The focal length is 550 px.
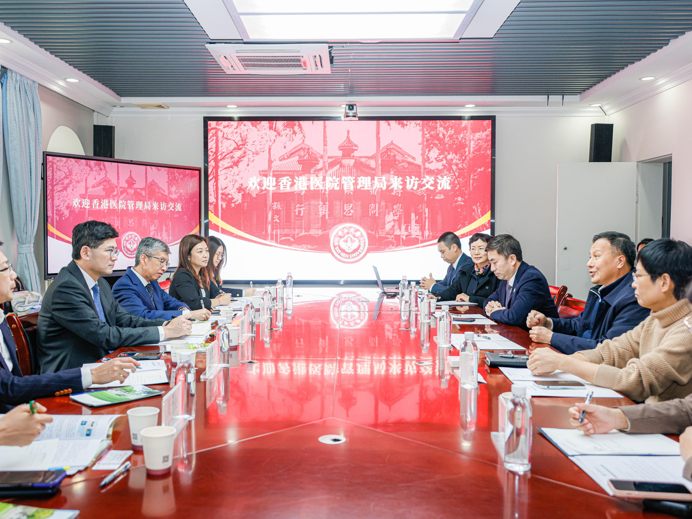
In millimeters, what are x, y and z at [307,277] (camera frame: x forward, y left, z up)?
(6995, 488, -222)

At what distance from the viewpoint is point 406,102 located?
262 inches

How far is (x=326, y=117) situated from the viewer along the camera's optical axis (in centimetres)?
686

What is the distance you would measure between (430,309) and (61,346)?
210 centimetres

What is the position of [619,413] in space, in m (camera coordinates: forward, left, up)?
(1.52, -0.74, -0.42)

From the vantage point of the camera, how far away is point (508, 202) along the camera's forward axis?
6989mm

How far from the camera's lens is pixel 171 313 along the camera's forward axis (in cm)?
369

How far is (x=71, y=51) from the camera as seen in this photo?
4.93 m

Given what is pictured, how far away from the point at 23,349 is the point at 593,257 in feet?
9.39

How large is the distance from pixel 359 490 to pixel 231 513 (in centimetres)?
28

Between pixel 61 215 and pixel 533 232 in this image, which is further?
pixel 533 232

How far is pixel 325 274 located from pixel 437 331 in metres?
4.25

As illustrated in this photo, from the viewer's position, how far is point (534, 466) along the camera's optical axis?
4.38 feet

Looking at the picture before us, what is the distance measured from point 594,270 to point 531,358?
107cm

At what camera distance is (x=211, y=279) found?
5.01 meters

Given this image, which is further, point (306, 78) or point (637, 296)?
point (306, 78)

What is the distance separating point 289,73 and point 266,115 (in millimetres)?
2438

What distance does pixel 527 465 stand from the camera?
1.31 m

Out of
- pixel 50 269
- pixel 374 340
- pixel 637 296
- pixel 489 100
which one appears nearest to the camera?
pixel 637 296

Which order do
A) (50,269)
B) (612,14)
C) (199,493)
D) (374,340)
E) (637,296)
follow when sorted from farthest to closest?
(50,269) > (612,14) > (374,340) > (637,296) > (199,493)

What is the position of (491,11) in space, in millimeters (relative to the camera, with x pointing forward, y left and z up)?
(3313, -865, 1474)

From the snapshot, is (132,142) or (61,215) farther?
(132,142)

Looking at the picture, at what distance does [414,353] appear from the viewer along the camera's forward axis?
259cm
